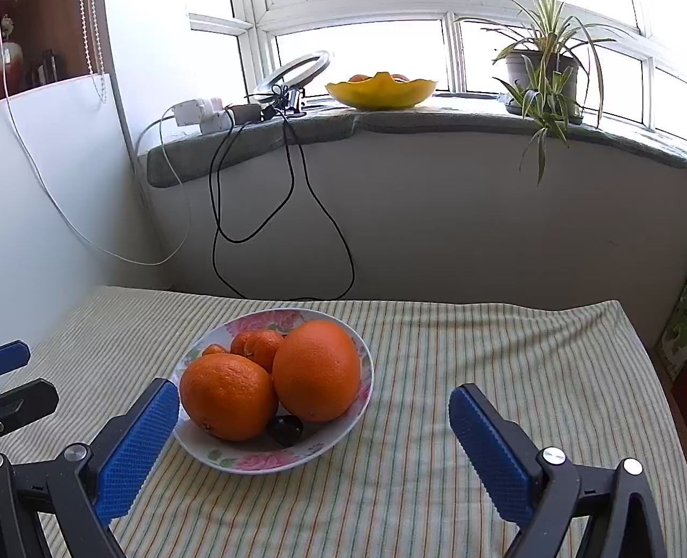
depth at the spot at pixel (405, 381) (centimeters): 28.0
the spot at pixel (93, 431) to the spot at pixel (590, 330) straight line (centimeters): 53.2
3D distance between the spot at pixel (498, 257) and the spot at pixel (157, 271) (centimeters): 69.0
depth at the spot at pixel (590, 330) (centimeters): 28.6
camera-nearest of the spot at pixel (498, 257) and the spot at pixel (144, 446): spot at pixel (144, 446)
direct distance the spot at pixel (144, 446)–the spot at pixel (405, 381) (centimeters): 23.8
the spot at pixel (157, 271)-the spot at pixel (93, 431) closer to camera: spot at pixel (93, 431)
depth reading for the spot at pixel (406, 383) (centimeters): 27.7
